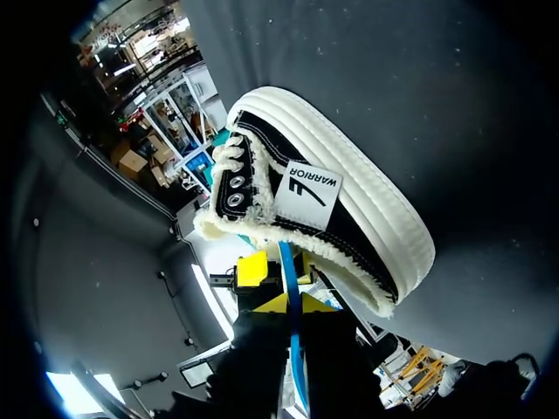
(1) Estimate, in the real 3D scene, the distance from the spot at (x=395, y=114) to the shoe at (x=349, y=218). Tell me briefly.
Solution: Around 5.9 cm, point to point.
(2) depth from camera for the shoe at (x=349, y=218)
Answer in a sentence.
Solution: The depth is 9.2 cm.
(3) Report the depth value at the spot at (x=146, y=197). Answer in a sentence.
Solution: The spot at (x=146, y=197) sits about 280.6 cm away.
(4) How far away does the spot at (x=397, y=129) sit from the point where this was shot? Tell me briefly.
Solution: Estimated at 7.2 cm.
(5) Would you say the spot at (x=306, y=84) is behind the spot at (x=181, y=308), depth-wise, from the camera's view? (Y/N)
Solution: N.
(6) How far is it from the spot at (x=171, y=338) over to the spot at (x=397, y=129)? Tell me briefly.
Solution: Just about 368.1 cm.
(7) Camera distance of the spot at (x=153, y=156)? Tell me briefly.
Solution: Depth: 208.1 cm.
